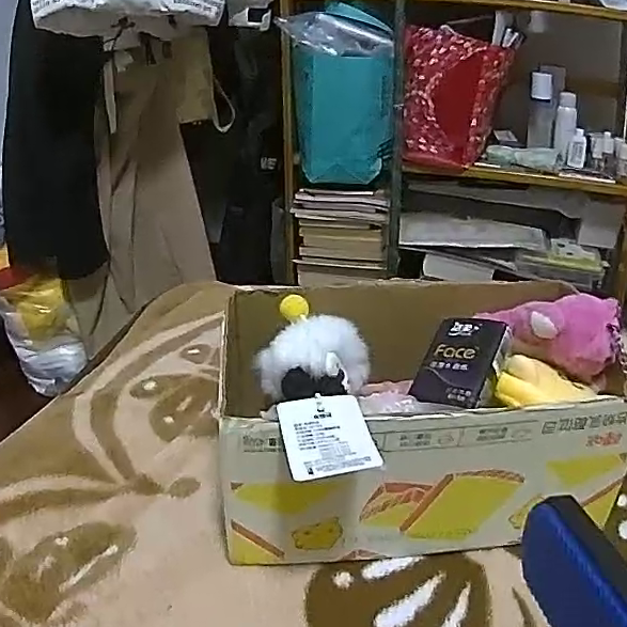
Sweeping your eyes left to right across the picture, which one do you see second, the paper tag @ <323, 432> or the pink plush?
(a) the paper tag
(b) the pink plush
(b) the pink plush
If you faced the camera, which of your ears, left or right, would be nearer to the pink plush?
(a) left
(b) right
(a) left
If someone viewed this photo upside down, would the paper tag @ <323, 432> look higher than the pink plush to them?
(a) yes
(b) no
(a) yes
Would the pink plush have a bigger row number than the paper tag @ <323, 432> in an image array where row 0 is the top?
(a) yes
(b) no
(b) no
